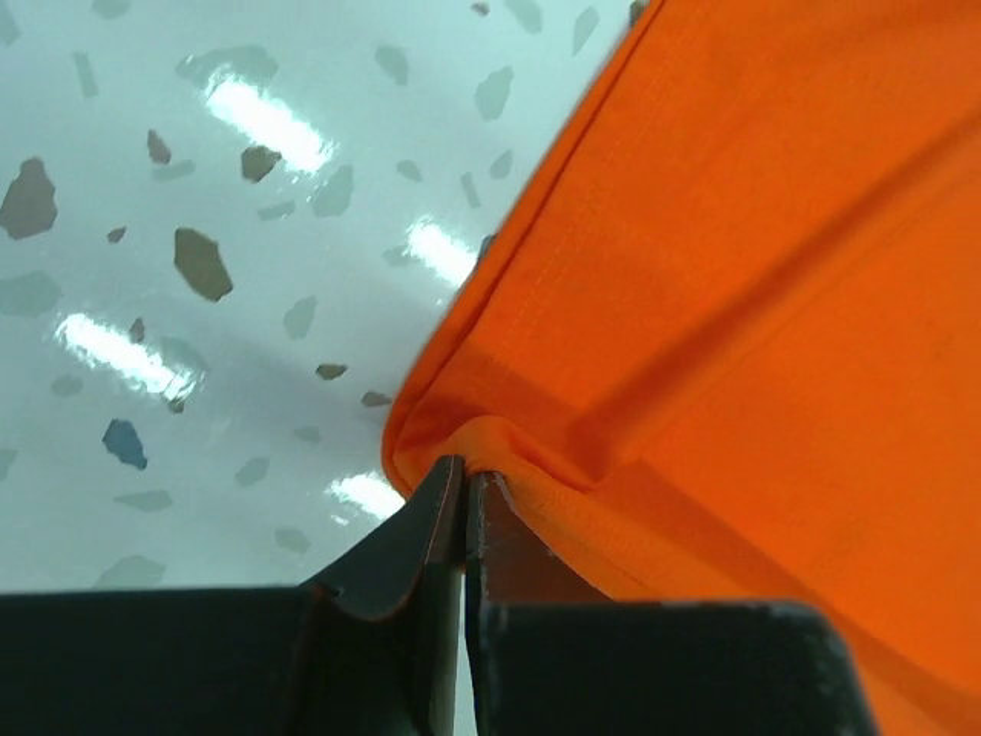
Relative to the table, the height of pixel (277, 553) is 0mm.
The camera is 186mm above the table.
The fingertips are 49mm off the table.
